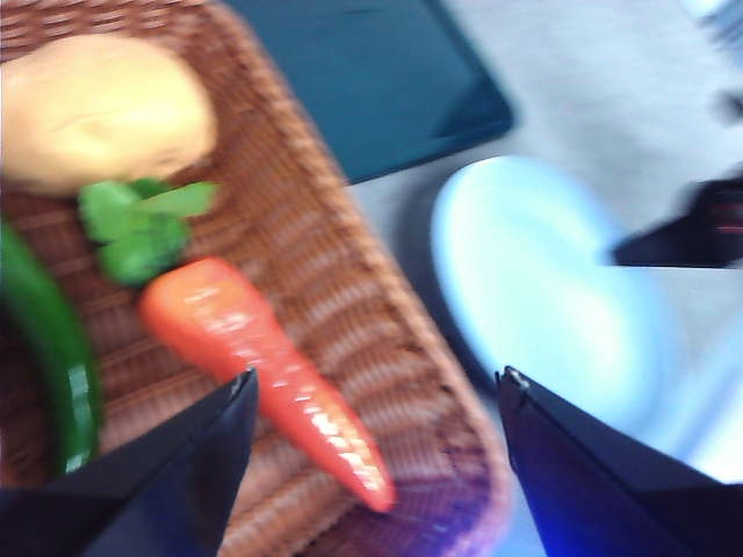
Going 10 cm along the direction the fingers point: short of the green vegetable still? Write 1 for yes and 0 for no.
0
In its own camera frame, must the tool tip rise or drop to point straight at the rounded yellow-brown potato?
up
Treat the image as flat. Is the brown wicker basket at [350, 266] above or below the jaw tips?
above
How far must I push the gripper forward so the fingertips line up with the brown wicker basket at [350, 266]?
11.7 cm
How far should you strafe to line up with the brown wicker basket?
left: 1.4 cm
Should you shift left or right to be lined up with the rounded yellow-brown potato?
left
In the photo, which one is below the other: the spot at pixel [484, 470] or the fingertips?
the spot at pixel [484, 470]
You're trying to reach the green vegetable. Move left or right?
left
